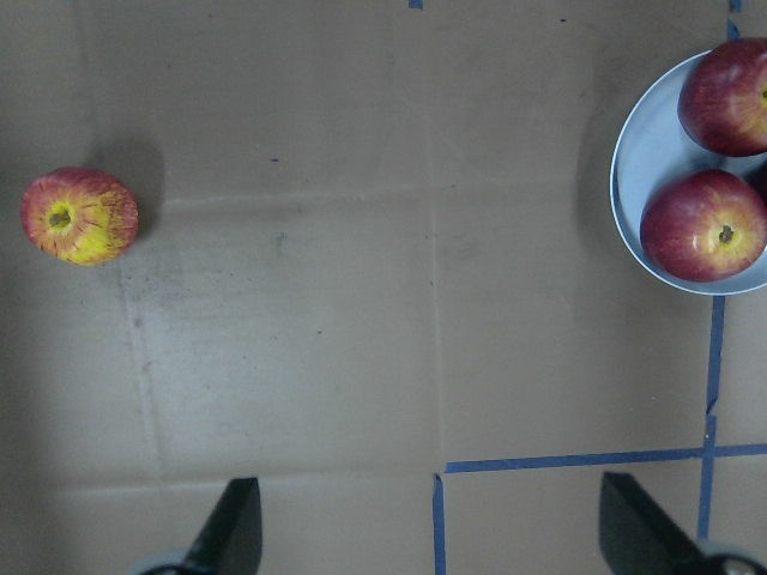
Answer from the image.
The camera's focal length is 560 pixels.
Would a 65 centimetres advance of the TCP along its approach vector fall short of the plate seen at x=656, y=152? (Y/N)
N
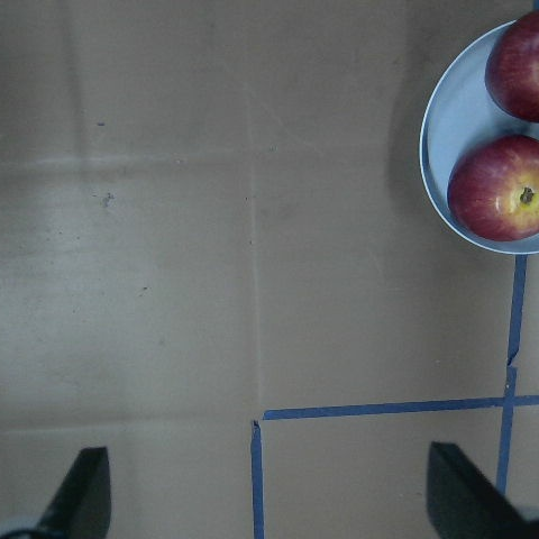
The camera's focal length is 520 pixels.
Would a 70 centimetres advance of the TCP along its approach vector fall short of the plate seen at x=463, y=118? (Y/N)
N
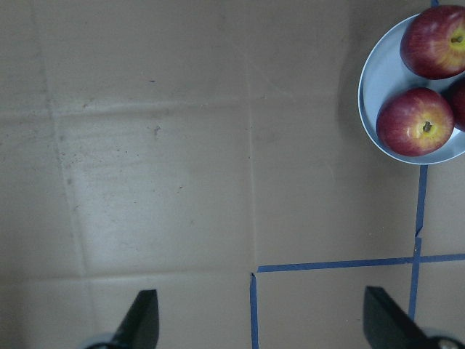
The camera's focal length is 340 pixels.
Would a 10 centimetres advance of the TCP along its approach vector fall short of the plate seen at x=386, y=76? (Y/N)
Y
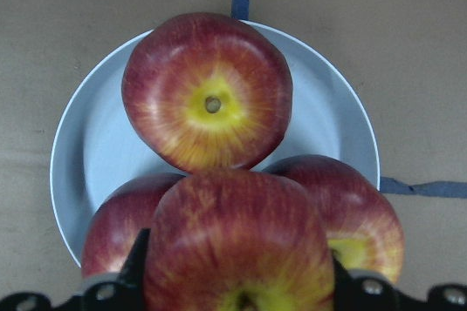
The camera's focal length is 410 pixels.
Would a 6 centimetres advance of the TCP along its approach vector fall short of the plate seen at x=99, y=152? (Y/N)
Y
